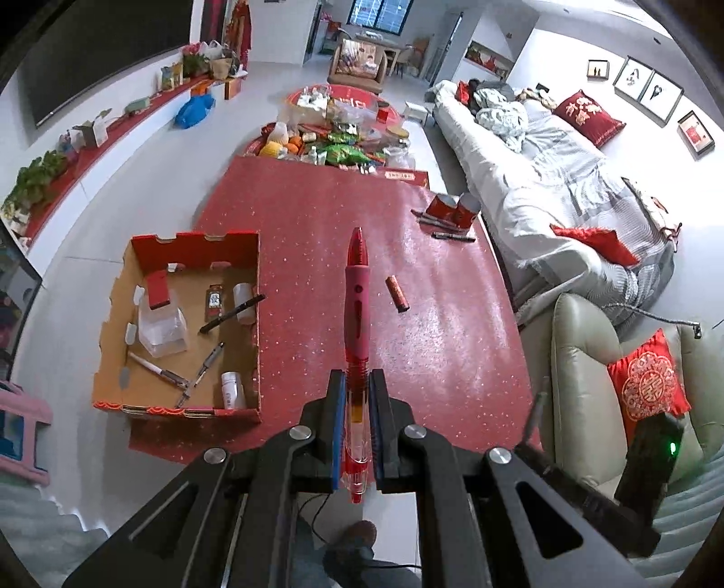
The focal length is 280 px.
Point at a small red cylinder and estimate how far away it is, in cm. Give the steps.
Pixel: (397, 293)
Endpoints: (388, 276), (405, 311)
Size in the image = √((405 − 388)² + (311 − 276)²) = 39 px
Real size ≈ 8.3 cm
Distance from the camera = focal length × real size ÷ size in the image = 280 × 8.3 ÷ 39 = 59.6 cm
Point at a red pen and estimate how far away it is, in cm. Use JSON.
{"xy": [356, 299], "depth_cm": 11.3}
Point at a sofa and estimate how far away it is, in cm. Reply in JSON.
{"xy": [543, 180], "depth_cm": 138.5}
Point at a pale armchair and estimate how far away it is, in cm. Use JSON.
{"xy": [583, 362], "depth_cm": 70.8}
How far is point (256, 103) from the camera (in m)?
2.085
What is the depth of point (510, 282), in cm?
119.9
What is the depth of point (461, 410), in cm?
48.3
